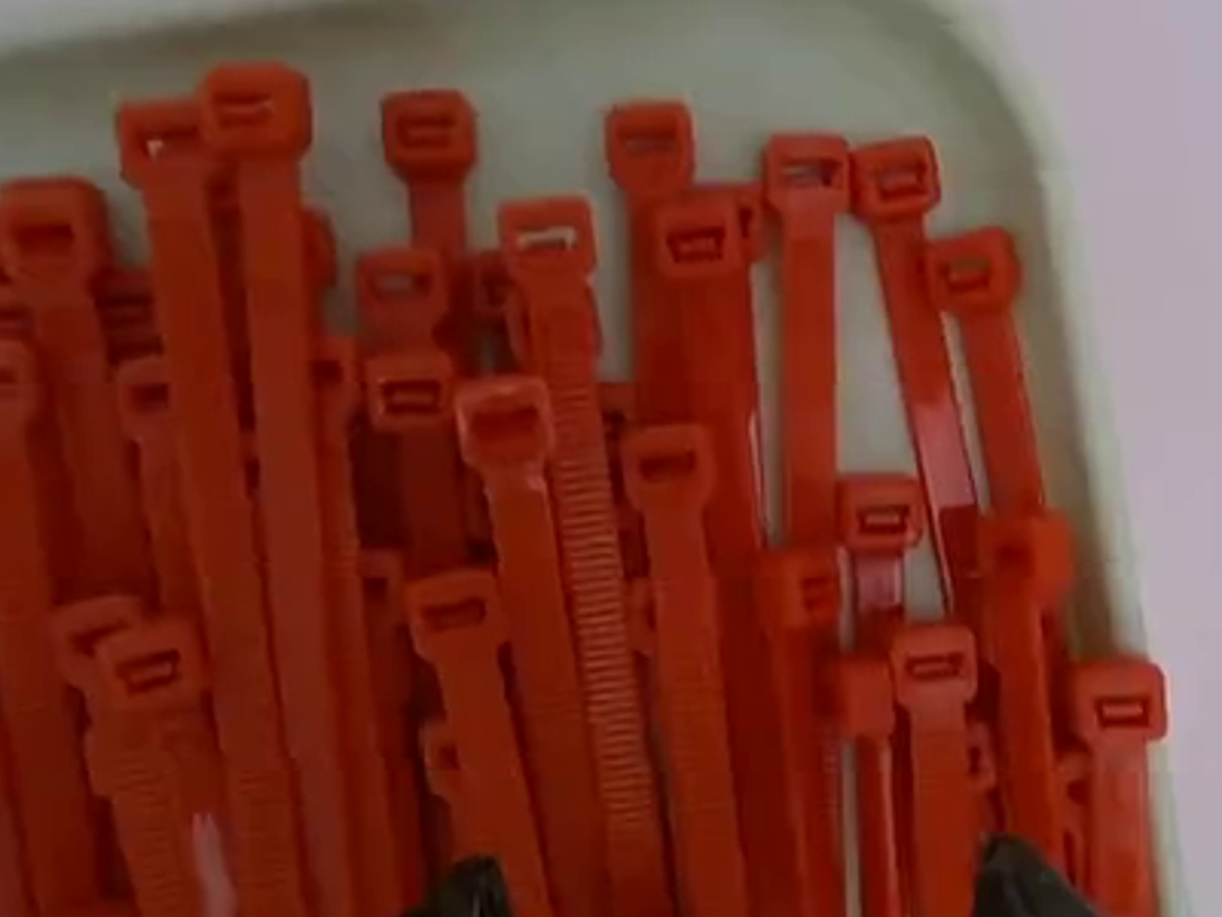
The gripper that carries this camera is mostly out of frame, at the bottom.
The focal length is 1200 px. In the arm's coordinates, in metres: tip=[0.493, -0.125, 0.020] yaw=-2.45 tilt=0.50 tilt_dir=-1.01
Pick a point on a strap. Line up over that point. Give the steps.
Strap: at (453, 609)
Where the gripper would land: (724, 812)
Gap right in the image ≈ -0.028 m
Gap up in the image ≈ 0.022 m
Image right, in the arm's axes = (cos(yaw), sin(yaw)) = (cos(-2.45), sin(-2.45)) = (-0.770, -0.638)
Image up, in the arm's axes = (-sin(yaw), cos(yaw)) = (0.638, -0.770)
Move = gap right × image right + gap up × image up = -0.028 × (-0.770, -0.638) + 0.022 × (0.638, -0.770) = (0.036, 0.001) m
New position = tip + move = (0.493, -0.125) + (0.036, 0.001) = (0.529, -0.124) m
Length of the move = √(0.036² + 0.001²) = 0.036 m
Lined up to begin with (within 0.02 m)? 0.036 ≥ 0.02, so no
